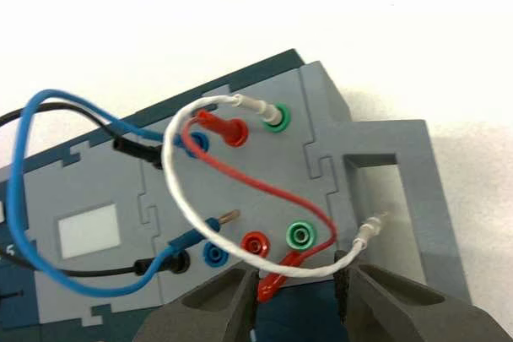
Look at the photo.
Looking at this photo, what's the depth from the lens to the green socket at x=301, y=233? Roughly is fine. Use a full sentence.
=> The green socket at x=301, y=233 is at a depth of 16 centimetres.
